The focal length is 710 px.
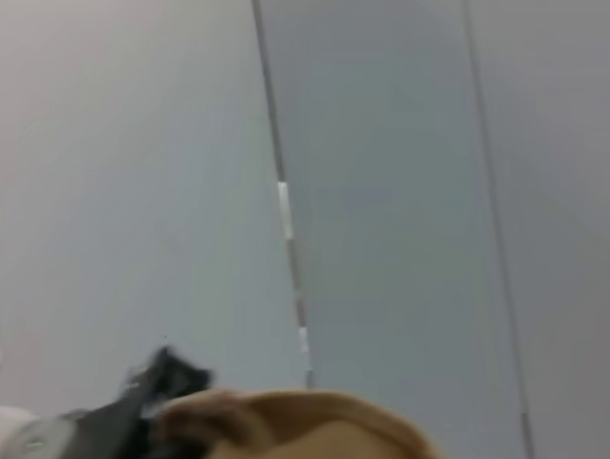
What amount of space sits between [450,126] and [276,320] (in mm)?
406

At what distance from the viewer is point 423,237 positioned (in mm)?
742

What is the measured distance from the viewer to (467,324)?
696 millimetres

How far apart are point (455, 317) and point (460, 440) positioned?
5.04 inches

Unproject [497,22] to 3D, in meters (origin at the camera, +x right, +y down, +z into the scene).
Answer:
(0.171, -0.183, 0.634)

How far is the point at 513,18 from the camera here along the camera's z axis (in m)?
0.618

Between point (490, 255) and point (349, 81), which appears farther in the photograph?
point (349, 81)

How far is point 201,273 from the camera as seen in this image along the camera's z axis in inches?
36.85

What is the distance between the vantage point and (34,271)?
2.774 feet

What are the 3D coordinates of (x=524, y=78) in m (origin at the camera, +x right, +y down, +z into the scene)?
(0.188, -0.129, 0.611)

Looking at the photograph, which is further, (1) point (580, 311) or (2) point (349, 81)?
(2) point (349, 81)

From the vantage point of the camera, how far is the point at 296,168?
958 mm

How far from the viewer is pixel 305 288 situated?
96.7 cm

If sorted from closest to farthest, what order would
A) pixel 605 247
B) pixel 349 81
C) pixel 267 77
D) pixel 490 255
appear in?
1. pixel 605 247
2. pixel 490 255
3. pixel 349 81
4. pixel 267 77

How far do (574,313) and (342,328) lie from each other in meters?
0.362

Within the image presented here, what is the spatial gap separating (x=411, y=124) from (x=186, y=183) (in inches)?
13.19

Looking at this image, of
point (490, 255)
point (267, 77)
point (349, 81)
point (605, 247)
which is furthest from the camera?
point (267, 77)

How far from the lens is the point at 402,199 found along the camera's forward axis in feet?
2.514

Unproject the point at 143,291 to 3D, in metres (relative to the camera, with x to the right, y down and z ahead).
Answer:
(-0.202, 0.078, 0.900)

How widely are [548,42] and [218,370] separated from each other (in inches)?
22.66

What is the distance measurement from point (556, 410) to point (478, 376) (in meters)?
0.092

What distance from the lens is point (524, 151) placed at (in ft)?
2.018

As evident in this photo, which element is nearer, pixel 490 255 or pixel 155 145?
pixel 490 255
